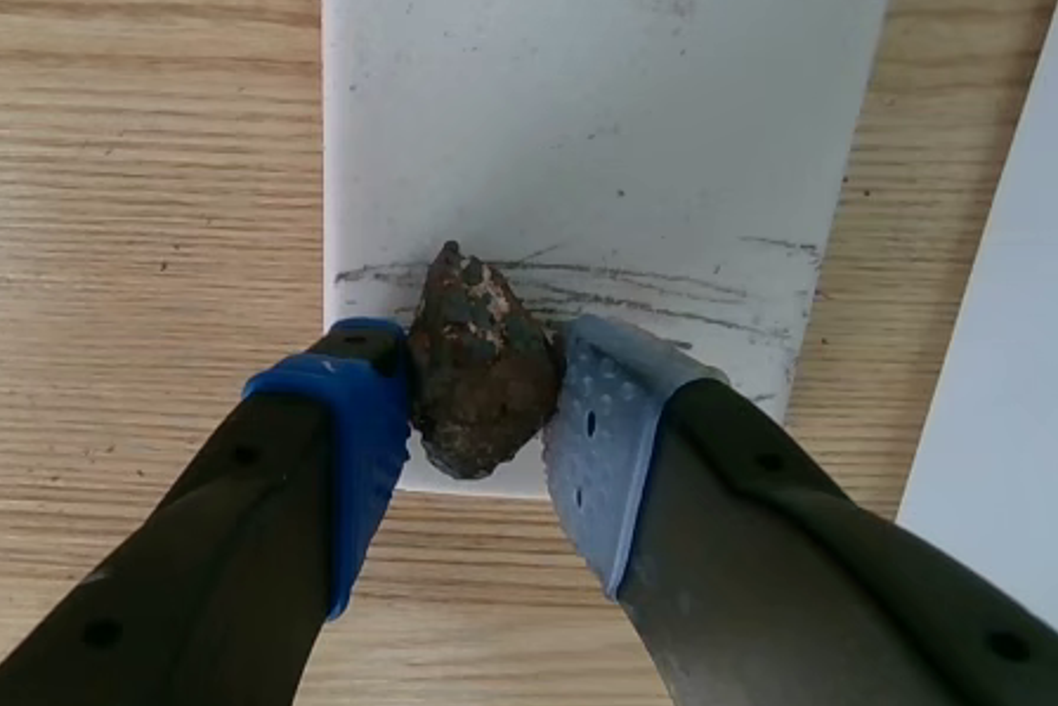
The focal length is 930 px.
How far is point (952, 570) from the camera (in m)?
0.086
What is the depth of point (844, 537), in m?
0.088
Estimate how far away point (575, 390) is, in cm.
12.7
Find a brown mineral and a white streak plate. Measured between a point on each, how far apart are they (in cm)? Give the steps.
Brown mineral: pixel (475, 362), depth ≈ 12.6 cm
White streak plate: pixel (624, 83), depth ≈ 9.9 cm
Difference in the image plane ≈ 3.3 cm
Depth difference = 12.6 - 9.9 = 2.7 cm
Distance = √(difference in the image plane² + depth difference²) = √(3.3² + 2.7²) = 4.3 cm
